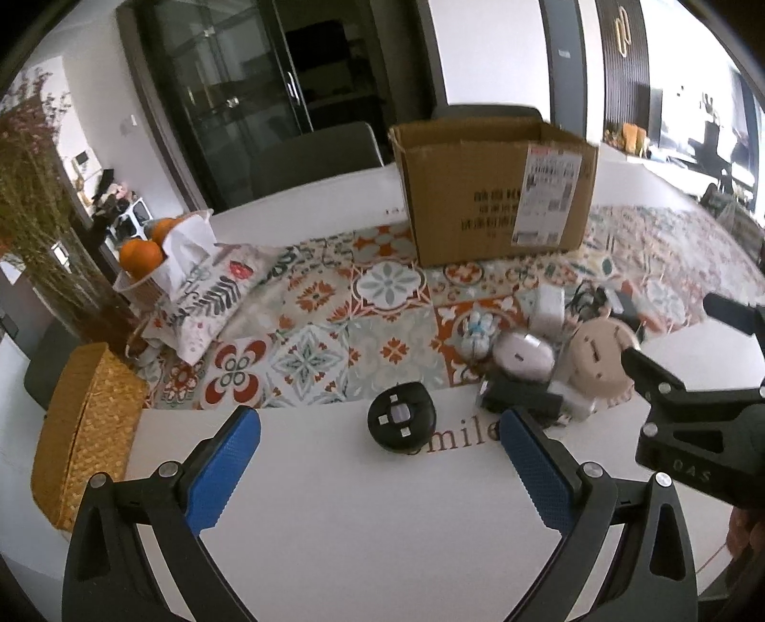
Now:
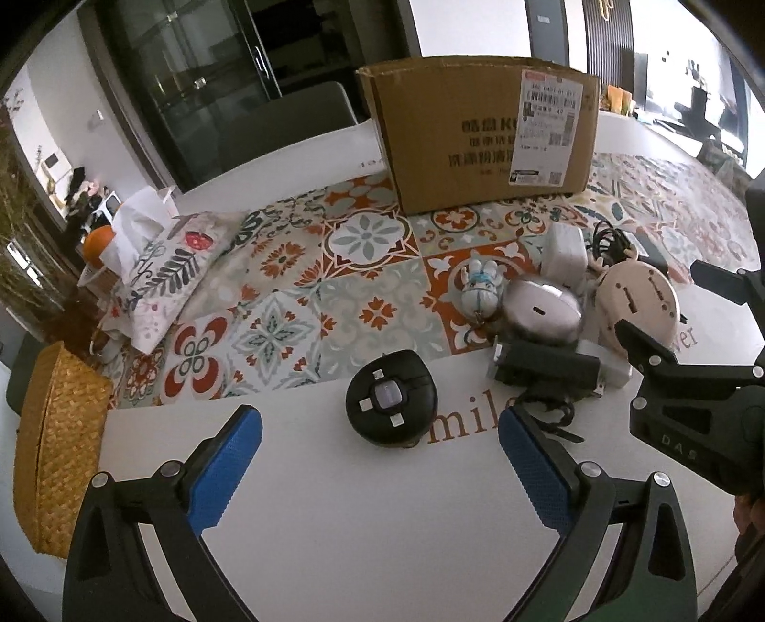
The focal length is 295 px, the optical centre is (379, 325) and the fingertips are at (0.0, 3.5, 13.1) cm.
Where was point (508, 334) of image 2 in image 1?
[494, 373]
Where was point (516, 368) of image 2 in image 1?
[497, 400]
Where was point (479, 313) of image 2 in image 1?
[473, 356]
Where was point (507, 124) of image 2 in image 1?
[512, 194]
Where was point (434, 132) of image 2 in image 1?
[450, 201]
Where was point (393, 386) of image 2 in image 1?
[404, 407]
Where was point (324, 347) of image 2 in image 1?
[350, 374]
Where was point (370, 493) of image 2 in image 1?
[381, 487]
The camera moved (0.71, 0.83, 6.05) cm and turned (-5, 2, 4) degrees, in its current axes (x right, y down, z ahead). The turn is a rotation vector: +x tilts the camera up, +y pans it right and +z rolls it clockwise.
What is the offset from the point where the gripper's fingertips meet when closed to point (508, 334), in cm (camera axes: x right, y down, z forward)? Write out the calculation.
Match in image 1: (494, 373)
Lens distortion: too large to triangulate
Estimated depth ≈ 18.5 cm
Right of the camera ≈ 8.7 cm
Down from the camera ≈ 0.6 cm
From the fingertips = (right, down, depth) − fingertips = (8.7, 0.6, 18.5) − (0.0, 3.5, 13.1) = (8.7, -2.9, 5.4) cm
Is that point where the fingertips would close? no
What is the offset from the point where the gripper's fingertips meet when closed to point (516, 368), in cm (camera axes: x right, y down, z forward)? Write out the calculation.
Match in image 1: (497, 400)
Lens distortion: small
Without the rotation = (497, 400) rotated by (5, -2, -4) degrees = (487, 365)
Parallax in x = 487 − 516 = -29 px
Pixels from centre = 487 − 379 = 108 px
Depth = (focal length × move right − pixels from centre × move ahead) ÷ parallax = (295 × 0.71 − 108 × 6.05) ÷ (-29) = (209.45 − 653.4) ÷ (-29) = -443.95 ÷ (-29) = 15.3 cm
Right of the camera ≈ 7.8 cm
Down from the camera ≈ 2.5 cm
From the fingertips = (right, down, depth) − fingertips = (7.8, 2.5, 15.3) − (0.0, 3.5, 13.1) = (7.8, -1.0, 2.2) cm
Is that point where the fingertips would close? no
